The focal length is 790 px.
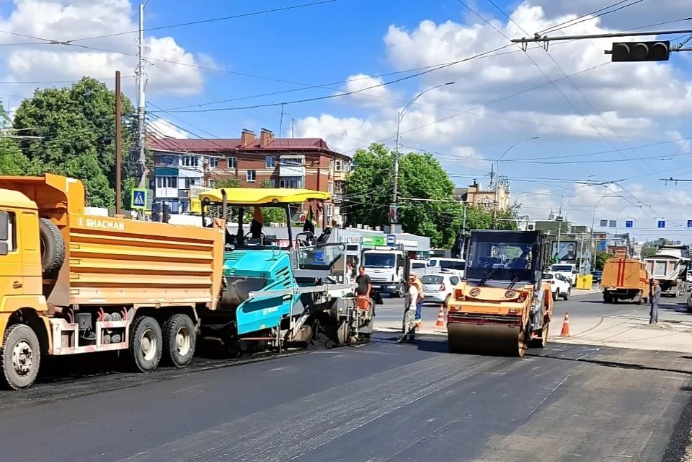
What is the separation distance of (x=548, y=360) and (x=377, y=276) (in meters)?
24.3

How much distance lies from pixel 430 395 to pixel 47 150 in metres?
52.3

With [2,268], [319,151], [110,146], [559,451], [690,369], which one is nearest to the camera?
[559,451]

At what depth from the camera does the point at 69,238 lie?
10844mm

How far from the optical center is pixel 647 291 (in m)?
46.3

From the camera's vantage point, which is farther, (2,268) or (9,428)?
(2,268)

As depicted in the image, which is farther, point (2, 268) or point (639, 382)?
point (639, 382)

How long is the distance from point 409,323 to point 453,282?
16.3 m

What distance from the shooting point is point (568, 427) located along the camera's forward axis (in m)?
8.88

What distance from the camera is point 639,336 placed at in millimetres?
23188

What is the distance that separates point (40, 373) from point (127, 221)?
2603 millimetres

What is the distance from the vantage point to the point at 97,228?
11289 mm

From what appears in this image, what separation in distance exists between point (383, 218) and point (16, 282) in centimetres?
6285

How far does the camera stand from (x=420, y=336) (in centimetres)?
2027

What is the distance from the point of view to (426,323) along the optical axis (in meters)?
25.4

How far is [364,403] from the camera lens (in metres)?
9.81

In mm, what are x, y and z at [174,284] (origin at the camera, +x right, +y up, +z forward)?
(-2850, -878, 13094)

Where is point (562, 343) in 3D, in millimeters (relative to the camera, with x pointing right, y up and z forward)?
(5528, -2861, 20156)

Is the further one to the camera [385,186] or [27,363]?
[385,186]

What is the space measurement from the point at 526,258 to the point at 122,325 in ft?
28.4

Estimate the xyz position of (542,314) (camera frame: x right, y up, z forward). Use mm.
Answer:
(4457, -1889, 17922)

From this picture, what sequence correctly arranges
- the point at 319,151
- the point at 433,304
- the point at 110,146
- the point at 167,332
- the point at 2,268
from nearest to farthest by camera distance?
the point at 2,268
the point at 167,332
the point at 433,304
the point at 110,146
the point at 319,151

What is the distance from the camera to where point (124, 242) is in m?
11.9
